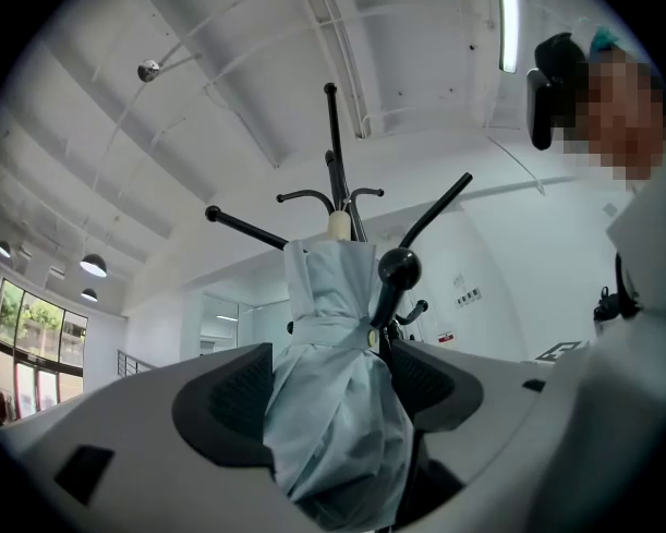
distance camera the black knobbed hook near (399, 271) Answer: 7.2 cm, roughly.
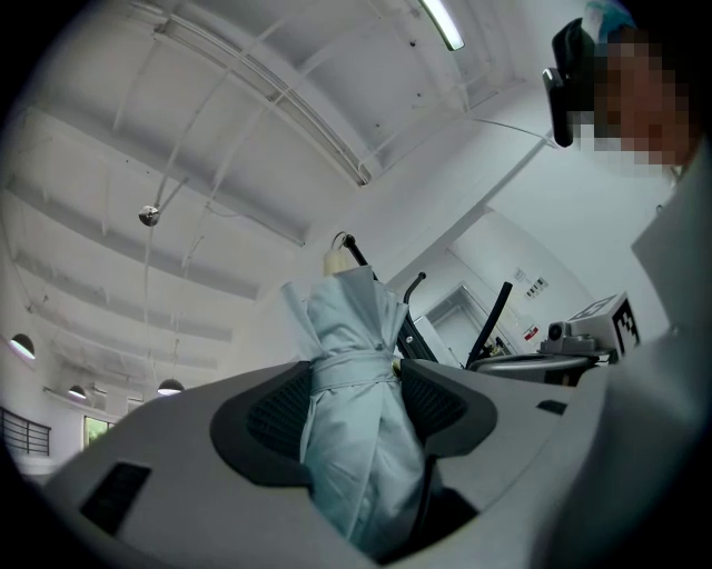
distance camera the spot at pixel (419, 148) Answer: 160.3 cm, roughly.
